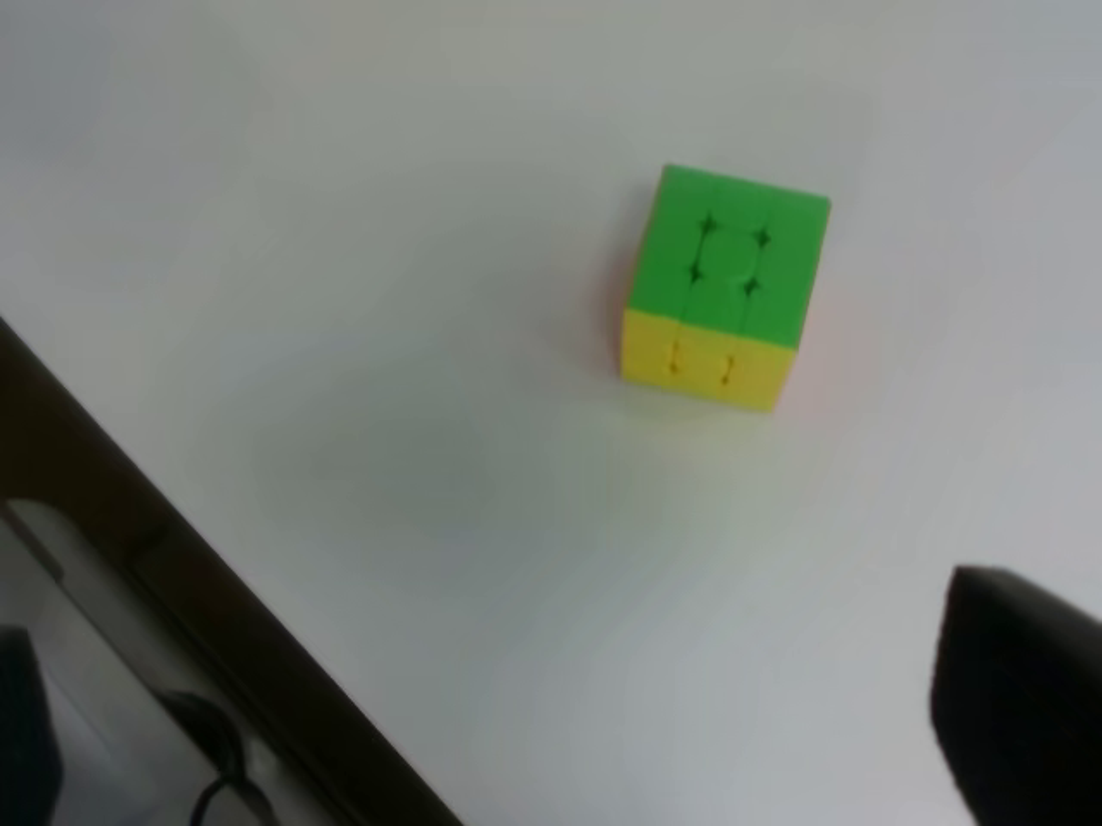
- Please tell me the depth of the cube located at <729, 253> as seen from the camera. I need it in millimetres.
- Depth: 318 millimetres.
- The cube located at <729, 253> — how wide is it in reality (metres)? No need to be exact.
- The cube located at <729, 253>: about 0.05 metres.
